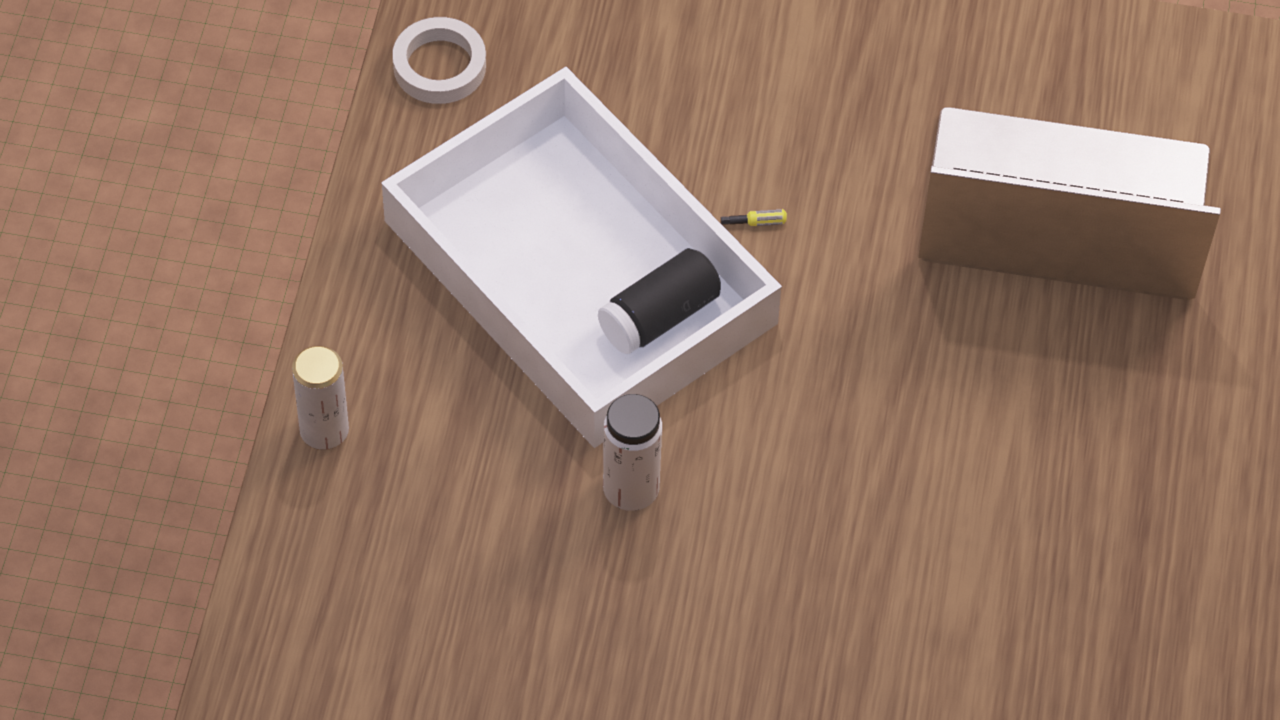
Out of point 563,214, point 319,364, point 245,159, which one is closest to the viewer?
point 319,364

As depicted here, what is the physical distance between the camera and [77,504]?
479.7 cm

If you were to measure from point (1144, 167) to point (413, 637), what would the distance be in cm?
101.2

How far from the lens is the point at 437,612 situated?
12.295 ft

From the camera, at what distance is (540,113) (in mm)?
4052

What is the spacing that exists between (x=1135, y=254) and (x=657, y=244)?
0.532 meters

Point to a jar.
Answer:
(659, 301)

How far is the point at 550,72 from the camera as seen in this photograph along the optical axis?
4130mm

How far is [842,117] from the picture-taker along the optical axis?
4.102 metres

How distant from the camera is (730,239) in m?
3.917

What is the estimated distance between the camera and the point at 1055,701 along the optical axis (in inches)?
145.81

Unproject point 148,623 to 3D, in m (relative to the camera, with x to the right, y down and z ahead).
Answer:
(-0.649, 0.348, 4.702)

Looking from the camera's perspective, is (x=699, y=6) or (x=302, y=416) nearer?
(x=302, y=416)

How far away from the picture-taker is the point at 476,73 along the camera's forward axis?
4097mm

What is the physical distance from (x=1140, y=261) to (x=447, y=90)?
814 mm

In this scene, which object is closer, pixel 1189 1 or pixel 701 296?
pixel 701 296

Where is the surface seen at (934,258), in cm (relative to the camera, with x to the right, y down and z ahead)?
(32.9, -11.4, 398.4)

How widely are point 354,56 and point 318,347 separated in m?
1.511
